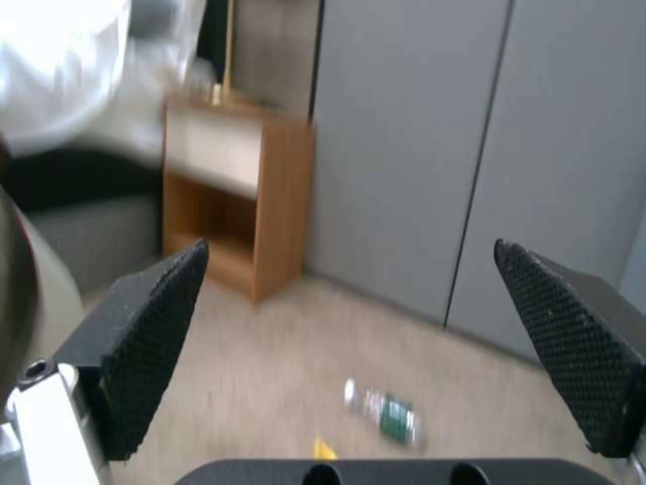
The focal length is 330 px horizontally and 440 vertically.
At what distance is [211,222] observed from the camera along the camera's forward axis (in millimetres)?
1279

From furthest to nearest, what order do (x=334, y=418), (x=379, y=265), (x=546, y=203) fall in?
(x=379, y=265)
(x=546, y=203)
(x=334, y=418)

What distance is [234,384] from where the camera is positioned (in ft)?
2.395

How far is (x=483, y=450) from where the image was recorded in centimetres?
69.6

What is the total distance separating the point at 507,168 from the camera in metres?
0.900

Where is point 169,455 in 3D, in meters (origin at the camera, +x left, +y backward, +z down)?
(0.270, -0.570, 0.278)

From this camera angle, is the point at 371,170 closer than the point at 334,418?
No

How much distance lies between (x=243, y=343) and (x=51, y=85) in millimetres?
600

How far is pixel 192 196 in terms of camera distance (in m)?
1.178

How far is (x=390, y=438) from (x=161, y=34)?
1039mm

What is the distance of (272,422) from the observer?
664 mm

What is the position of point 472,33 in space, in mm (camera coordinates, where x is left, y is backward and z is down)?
(-394, -868, -419)

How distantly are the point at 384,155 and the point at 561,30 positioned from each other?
0.492m

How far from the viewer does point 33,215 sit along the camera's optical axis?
775 millimetres

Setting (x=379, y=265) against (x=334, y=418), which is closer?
(x=334, y=418)

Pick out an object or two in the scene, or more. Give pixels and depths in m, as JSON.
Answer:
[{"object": "bottle", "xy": [387, 415], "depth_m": 0.689}]

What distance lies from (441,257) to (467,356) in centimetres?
23.2

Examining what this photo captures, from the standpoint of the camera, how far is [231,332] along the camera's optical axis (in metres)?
0.884
